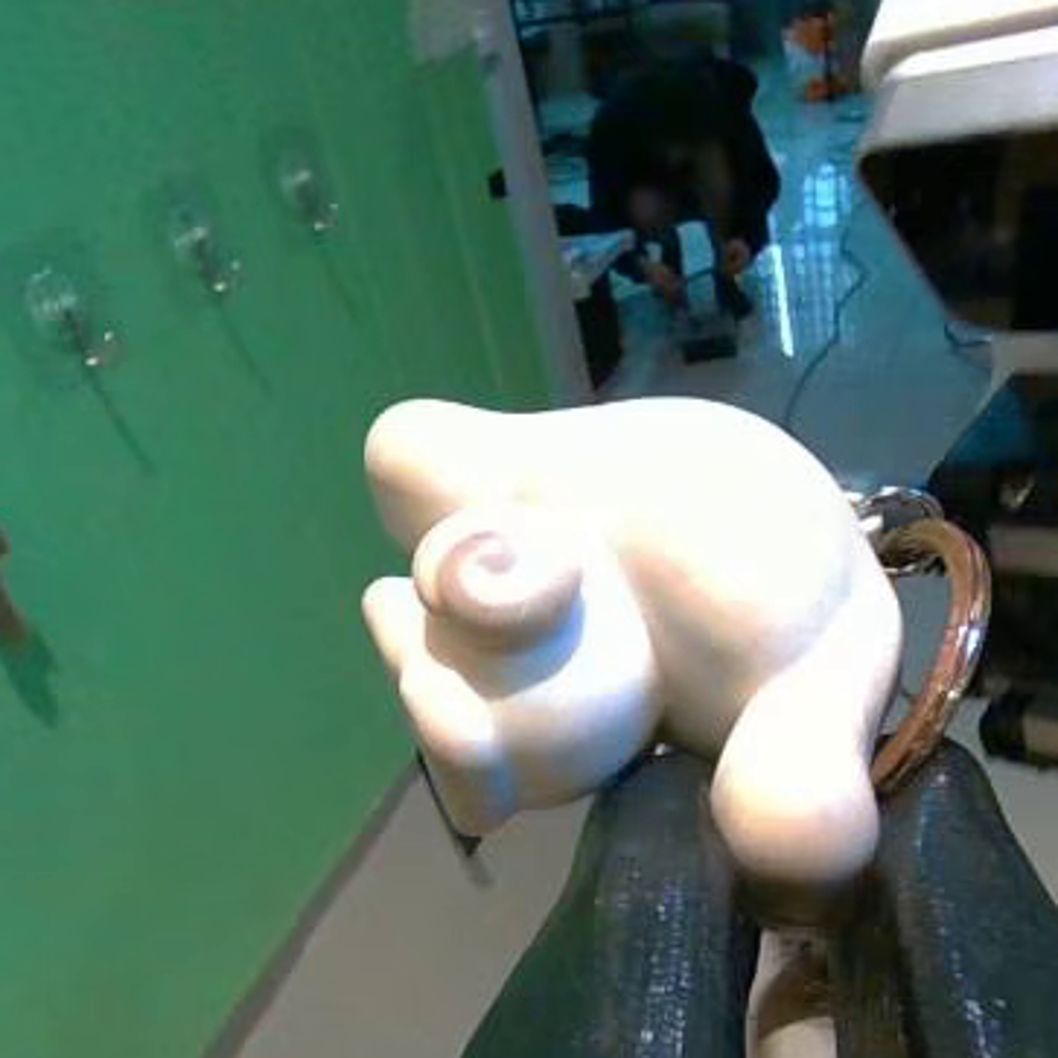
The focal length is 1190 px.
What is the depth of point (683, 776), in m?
0.089
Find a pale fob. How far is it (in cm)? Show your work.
Pixel: (642, 575)
Edge pixels: (373, 637), (898, 646)
Apparent size = sqrt((898 - 373)^2 + (646 - 637)^2) = 525 px
Real size ≈ 4.3 cm
Distance = focal length * real size / apparent size = 1190 * 4.3 / 525 = 9.7 cm
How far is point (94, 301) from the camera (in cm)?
45.5
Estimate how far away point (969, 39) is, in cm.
12.8
